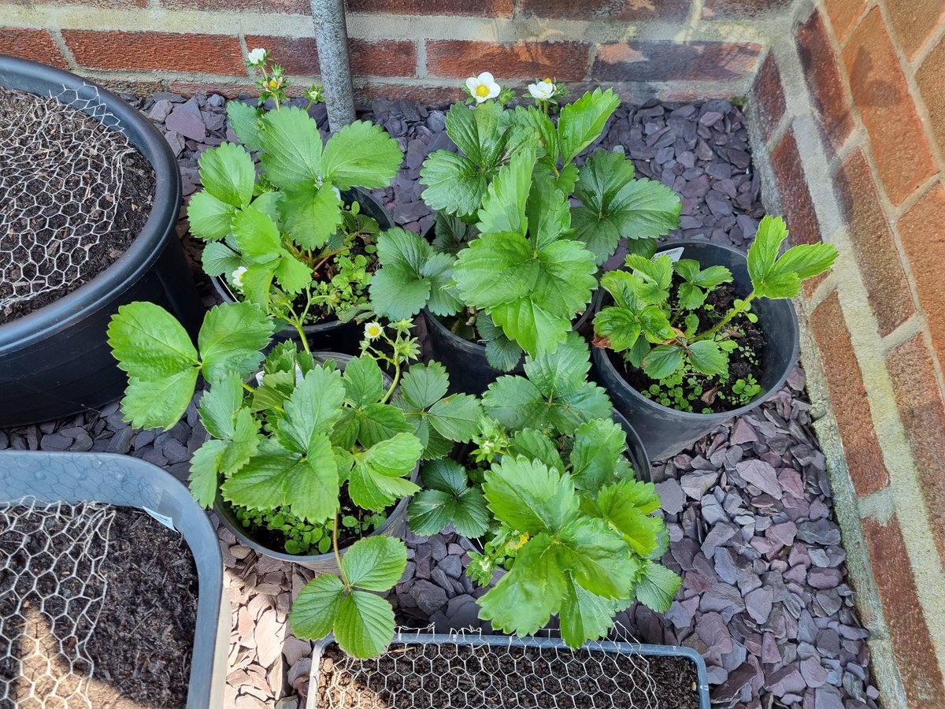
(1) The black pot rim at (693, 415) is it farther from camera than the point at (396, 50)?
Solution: no
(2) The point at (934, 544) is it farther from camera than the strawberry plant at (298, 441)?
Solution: yes
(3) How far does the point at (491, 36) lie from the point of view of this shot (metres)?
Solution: 1.198 metres
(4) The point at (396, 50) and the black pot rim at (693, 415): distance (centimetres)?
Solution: 67.9 centimetres
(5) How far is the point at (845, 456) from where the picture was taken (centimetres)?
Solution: 106.0 centimetres
